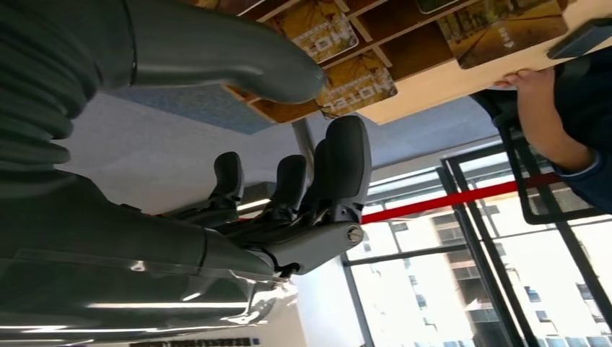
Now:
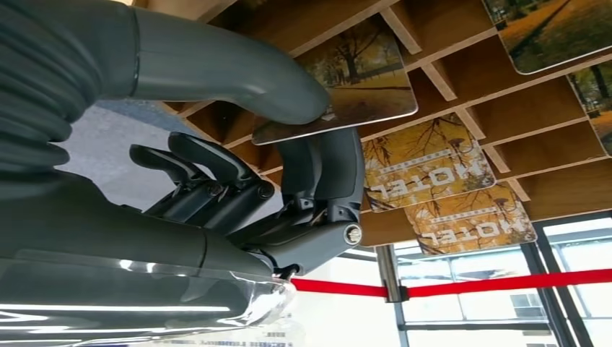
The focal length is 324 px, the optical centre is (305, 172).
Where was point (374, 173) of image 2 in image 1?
hidden
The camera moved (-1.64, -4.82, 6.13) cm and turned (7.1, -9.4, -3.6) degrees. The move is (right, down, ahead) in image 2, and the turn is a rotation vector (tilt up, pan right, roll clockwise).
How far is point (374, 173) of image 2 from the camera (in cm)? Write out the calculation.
Same point in image 1: hidden, so can't triangulate
Depth by eye ≈ 16.4 cm
